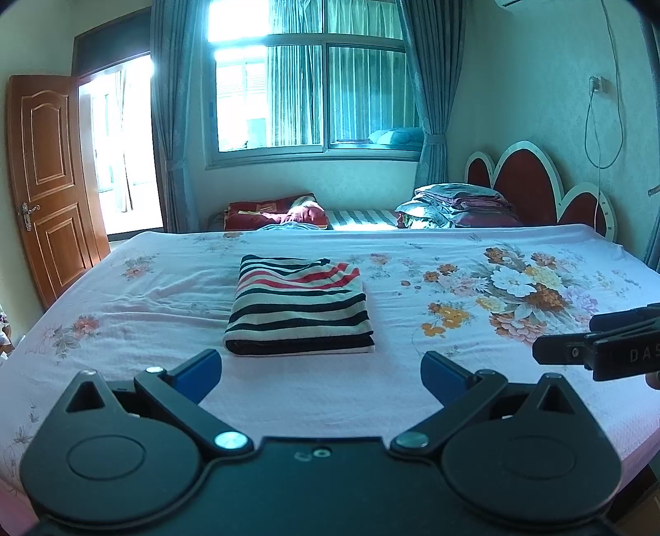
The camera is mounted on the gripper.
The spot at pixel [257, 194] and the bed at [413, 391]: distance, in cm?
Estimated: 206.6 cm.
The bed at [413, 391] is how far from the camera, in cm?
Roughly 37.3 cm.
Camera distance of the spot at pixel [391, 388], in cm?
38.0 cm, roughly.
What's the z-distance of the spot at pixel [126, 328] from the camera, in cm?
I'd say 46.6 cm.
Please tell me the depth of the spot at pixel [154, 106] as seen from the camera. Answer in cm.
Somewhere near 166.2 cm.
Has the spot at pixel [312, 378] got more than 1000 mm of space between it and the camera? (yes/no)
no
